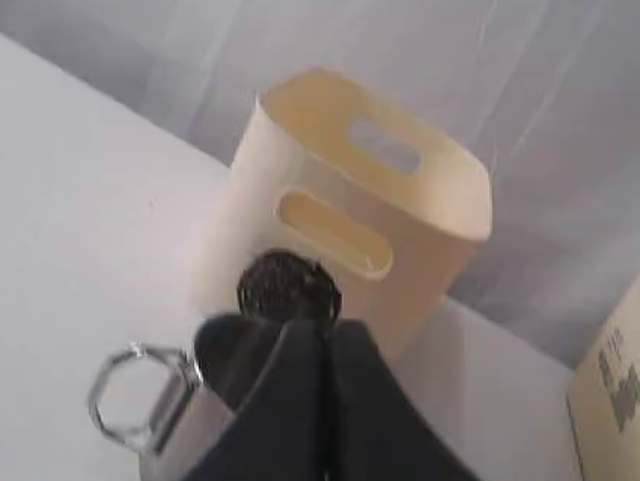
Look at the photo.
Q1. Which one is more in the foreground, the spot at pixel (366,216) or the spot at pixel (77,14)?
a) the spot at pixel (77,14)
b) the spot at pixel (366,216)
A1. b)

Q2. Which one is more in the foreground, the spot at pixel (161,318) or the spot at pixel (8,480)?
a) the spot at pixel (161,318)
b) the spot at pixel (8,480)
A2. b)

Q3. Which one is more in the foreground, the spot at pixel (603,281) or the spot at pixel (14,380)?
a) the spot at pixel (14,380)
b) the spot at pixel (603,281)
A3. a)

